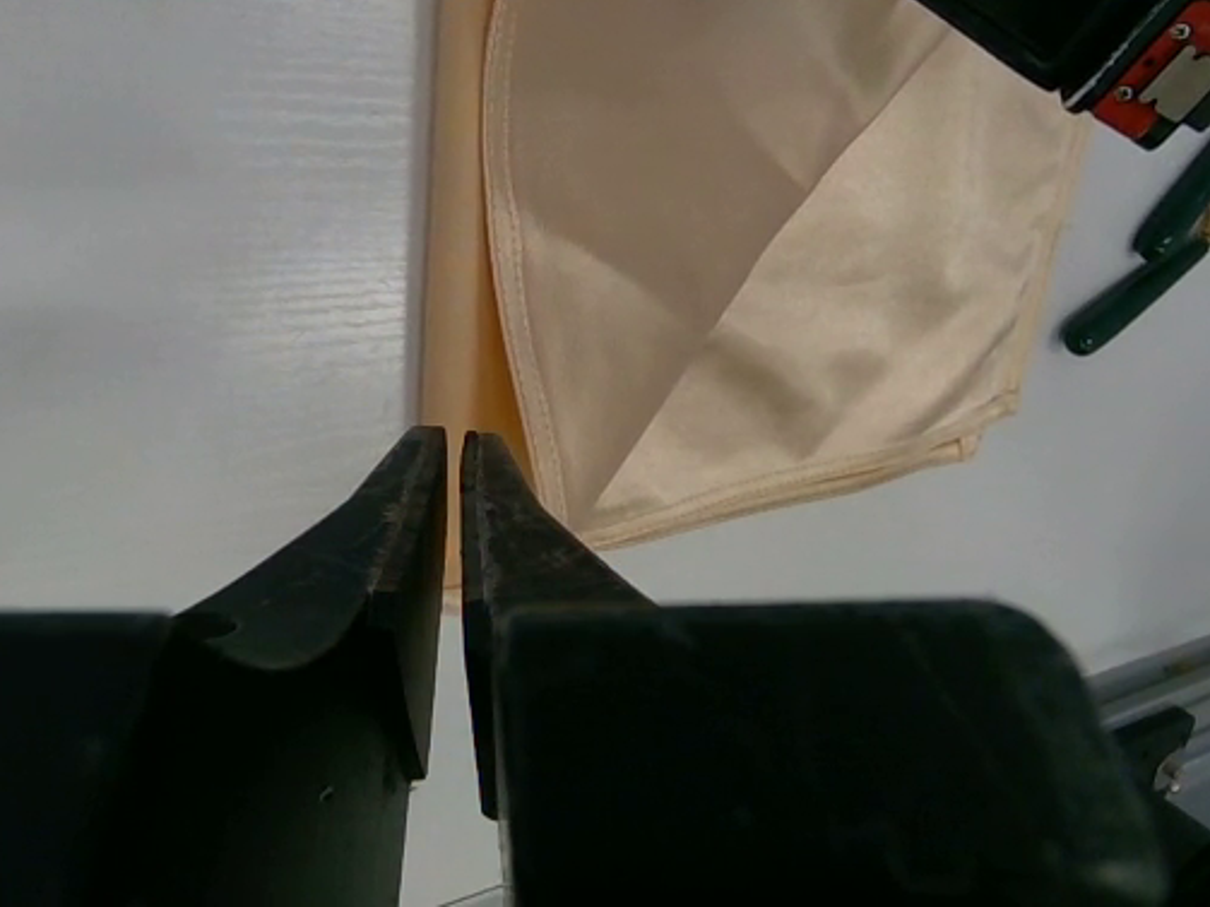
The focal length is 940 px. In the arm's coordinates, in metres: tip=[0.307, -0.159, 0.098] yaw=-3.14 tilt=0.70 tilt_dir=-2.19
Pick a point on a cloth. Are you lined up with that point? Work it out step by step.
Cloth: at (749, 210)
Spot straight below the gripper: (304, 304)
Gap right in the image ~ 0.130 m
Gap up in the image ~ 0.011 m
Image right, in the arm's axes = (cos(yaw), sin(yaw)) = (cos(-3.14), sin(-3.14)) = (-1.000, -0.002)
Image up, in the arm's axes = (-sin(yaw), cos(yaw)) = (0.002, -1.000)
Move = gap right * image right + gap up * image up = 0.130 * (-1.000, -0.002) + 0.011 * (0.002, -1.000) = (-0.130, -0.011) m
Goal = tip + move = (0.307, -0.159) + (-0.130, -0.011) = (0.177, -0.170) m
Distance to move = sqrt((-0.130)**2 + (-0.011)**2) = 0.130 m
Lined up (within 0.02 m)? 0.130 >= 0.02, so no
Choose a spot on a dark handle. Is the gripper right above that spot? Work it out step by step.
Dark handle: at (1117, 306)
Spot straight below the gripper: (304, 304)
Gap right in the image ~ 0.320 m
Gap up in the image ~ -0.045 m
Image right, in the arm's axes = (cos(yaw), sin(yaw)) = (cos(-3.14), sin(-3.14)) = (-1.000, -0.002)
Image up, in the arm's axes = (-sin(yaw), cos(yaw)) = (0.002, -1.000)
Move = gap right * image right + gap up * image up = 0.320 * (-1.000, -0.002) + (-0.045) * (0.002, -1.000) = (-0.320, 0.044) m
Goal = tip + move = (0.307, -0.159) + (-0.320, 0.044) = (-0.013, -0.115) m
Distance to move = sqrt((-0.320)**2 + 0.044**2) = 0.323 m
Lined up (within 0.02 m)? 0.323 >= 0.02, so no
